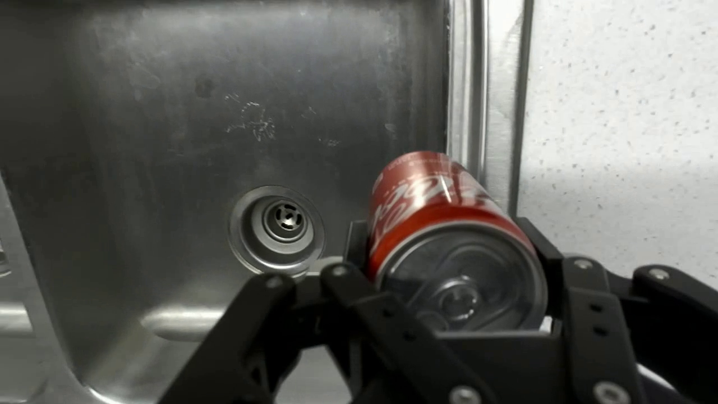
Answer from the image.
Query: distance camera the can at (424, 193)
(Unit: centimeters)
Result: 14.5 cm or so.
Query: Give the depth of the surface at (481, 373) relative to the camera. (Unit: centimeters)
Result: 8.6 cm.
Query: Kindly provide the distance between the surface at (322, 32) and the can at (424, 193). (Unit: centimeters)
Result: About 29.5 cm.
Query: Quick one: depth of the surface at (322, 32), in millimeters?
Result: I'd estimate 387 mm.
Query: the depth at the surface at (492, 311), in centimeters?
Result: Its depth is about 13.1 cm.
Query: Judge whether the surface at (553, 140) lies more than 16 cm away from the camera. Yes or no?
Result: Yes.
